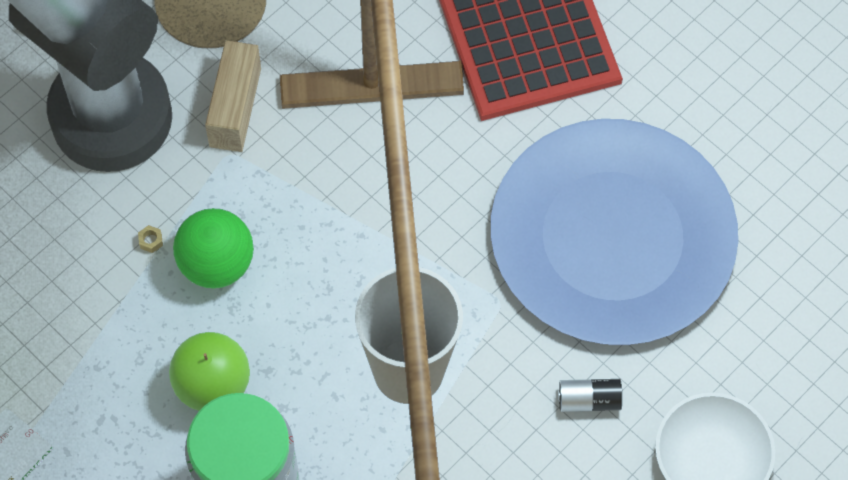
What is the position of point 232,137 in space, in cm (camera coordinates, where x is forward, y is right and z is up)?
(175.6, -16.4, 8.8)

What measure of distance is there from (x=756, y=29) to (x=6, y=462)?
2.474 ft

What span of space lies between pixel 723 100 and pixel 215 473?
1.902ft

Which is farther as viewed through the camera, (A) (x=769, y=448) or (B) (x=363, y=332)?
(A) (x=769, y=448)

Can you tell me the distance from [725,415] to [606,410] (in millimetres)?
97

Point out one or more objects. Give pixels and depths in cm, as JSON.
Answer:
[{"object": "ball", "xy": [213, 248], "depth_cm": 167.4}, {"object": "cup", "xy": [387, 332], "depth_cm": 140.1}]

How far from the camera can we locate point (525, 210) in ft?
5.74

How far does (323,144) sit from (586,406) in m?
0.33

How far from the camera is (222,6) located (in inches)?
72.26

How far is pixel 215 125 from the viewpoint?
1742 millimetres

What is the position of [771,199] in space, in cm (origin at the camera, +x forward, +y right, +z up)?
(176.7, 29.9, 3.5)

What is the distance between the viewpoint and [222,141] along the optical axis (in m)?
1.77

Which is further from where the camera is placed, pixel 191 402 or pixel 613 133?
pixel 613 133

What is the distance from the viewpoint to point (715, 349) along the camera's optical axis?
1711mm

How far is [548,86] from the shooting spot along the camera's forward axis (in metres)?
1.79

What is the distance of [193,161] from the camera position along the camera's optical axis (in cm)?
177.7

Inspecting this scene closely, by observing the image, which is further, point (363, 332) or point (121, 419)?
point (121, 419)

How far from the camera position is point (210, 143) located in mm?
1774
